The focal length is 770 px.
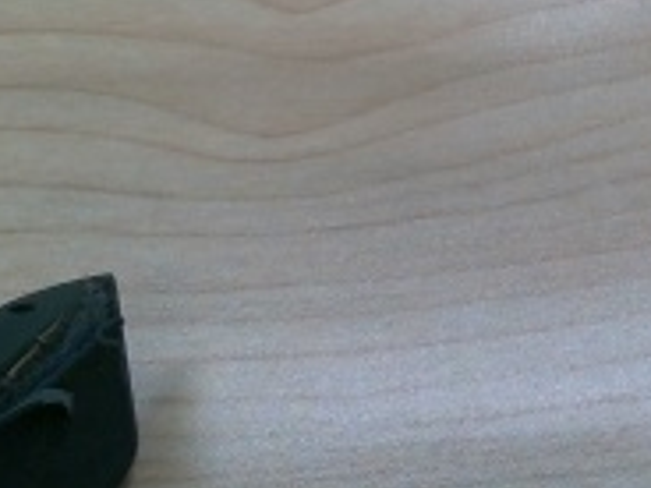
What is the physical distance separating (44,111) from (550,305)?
0.084 meters

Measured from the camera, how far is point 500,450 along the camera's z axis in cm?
9.7

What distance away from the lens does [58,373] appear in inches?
2.94

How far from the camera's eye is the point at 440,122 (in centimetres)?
11.9

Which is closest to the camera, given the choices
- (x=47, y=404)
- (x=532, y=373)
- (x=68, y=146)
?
(x=47, y=404)

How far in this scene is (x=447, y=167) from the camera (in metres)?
0.115

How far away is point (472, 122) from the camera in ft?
0.390

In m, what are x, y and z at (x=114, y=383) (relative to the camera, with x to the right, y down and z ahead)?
(-0.022, 0.015, 0.086)

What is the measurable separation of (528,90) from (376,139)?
1.01 inches

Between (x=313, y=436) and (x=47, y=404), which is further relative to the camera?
(x=313, y=436)

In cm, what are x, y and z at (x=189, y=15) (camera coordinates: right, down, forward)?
(-2.2, -3.8, 13.4)

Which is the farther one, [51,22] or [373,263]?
[51,22]

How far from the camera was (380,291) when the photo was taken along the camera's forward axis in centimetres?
10.9

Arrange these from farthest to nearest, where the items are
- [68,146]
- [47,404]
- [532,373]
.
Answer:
1. [68,146]
2. [532,373]
3. [47,404]

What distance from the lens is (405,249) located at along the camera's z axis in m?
0.111

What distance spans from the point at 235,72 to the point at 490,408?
0.067 m

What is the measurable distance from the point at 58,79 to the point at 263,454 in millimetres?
70

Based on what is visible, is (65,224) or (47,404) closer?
(47,404)

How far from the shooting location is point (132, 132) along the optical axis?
124mm

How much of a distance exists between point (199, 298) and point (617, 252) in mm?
61

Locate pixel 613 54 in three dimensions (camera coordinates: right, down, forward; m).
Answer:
(0.047, -0.031, 0.122)

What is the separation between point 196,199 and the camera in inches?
4.65

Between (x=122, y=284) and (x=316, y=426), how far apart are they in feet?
0.117
